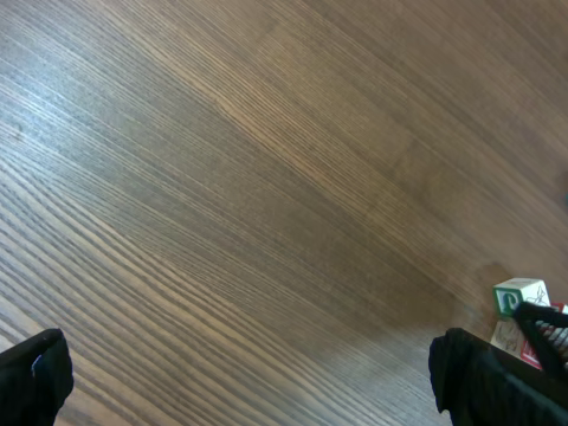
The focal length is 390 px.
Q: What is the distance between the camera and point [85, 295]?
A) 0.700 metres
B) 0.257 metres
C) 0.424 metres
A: B)
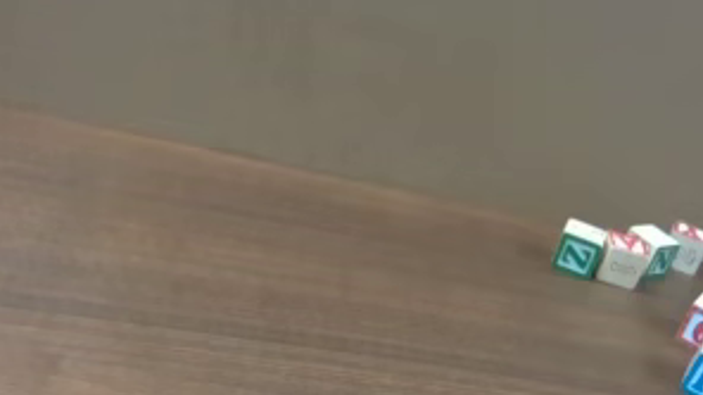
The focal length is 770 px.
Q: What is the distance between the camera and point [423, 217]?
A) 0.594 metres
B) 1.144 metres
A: A)
